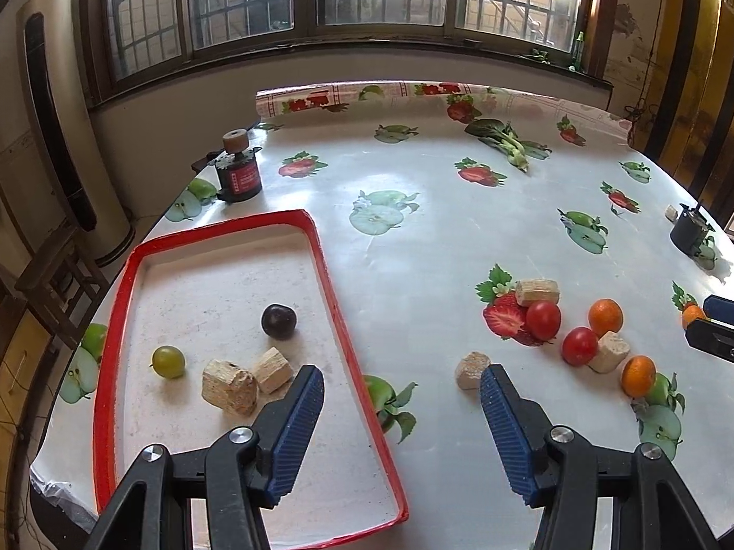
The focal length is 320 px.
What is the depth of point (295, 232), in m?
0.332
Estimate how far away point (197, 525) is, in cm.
13.5
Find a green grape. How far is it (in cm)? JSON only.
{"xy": [168, 361], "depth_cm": 19.4}
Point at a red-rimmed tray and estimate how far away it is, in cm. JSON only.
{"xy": [233, 293], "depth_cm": 27.1}
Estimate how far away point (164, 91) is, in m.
1.074
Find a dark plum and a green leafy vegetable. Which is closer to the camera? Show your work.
Dark plum: at (279, 321), depth: about 23.4 cm
Green leafy vegetable: at (504, 139), depth: about 51.7 cm
Comparison: 23.4 < 51.7
Closer: dark plum
